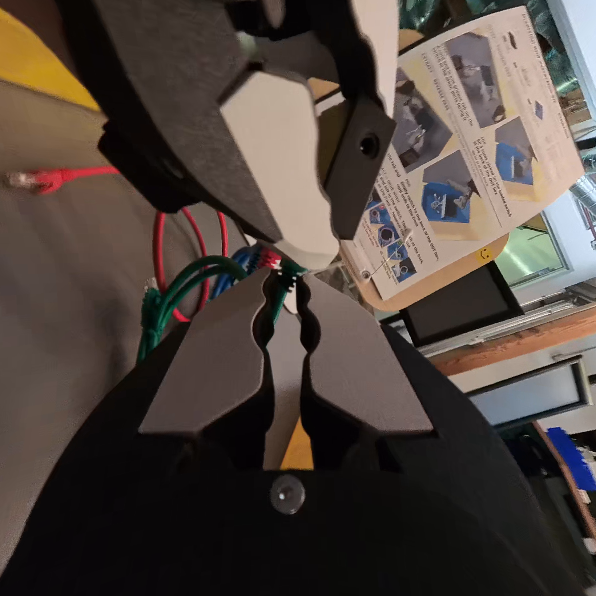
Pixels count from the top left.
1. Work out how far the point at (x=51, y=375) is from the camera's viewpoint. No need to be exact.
17 centimetres or so.
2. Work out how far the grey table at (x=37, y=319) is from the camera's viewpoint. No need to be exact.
18 centimetres or so.
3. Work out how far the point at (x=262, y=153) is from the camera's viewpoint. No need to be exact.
7 centimetres or so.
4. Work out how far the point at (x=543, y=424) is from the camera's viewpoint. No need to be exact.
482 centimetres or so.
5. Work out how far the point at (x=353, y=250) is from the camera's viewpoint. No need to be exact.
40 centimetres or so.
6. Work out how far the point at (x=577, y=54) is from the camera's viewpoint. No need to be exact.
199 centimetres or so.
